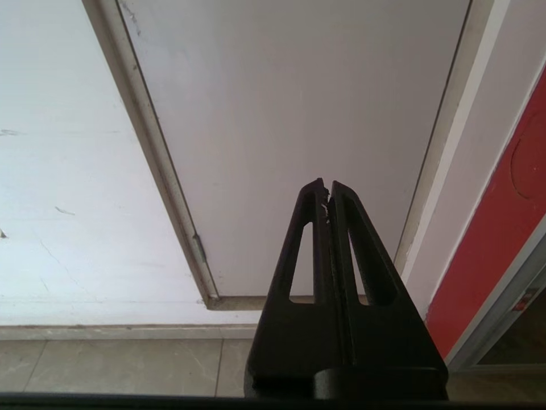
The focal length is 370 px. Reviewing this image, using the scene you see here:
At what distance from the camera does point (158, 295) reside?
0.947 metres

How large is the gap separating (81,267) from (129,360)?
1.068 feet

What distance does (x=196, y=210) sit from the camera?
0.762 meters

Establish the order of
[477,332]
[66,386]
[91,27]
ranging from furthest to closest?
[66,386]
[477,332]
[91,27]

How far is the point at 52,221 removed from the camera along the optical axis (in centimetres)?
75.8

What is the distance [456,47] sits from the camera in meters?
0.518

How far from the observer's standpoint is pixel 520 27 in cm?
46.1

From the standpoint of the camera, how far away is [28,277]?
907mm

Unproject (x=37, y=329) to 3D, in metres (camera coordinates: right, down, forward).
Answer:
(-0.672, 0.358, 1.084)

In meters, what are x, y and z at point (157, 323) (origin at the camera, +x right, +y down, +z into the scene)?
(-0.323, 0.332, 1.052)

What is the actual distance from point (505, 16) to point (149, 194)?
0.617 meters

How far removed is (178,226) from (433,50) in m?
0.565

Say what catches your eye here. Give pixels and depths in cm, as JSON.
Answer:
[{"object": "beige tiled floor", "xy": [71, 370], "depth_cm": 101.9}]

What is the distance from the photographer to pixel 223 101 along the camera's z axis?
0.584 meters

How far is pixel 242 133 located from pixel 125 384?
760mm

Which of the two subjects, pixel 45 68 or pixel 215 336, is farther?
pixel 215 336

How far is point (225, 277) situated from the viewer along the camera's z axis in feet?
3.063

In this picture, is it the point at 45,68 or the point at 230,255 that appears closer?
the point at 45,68
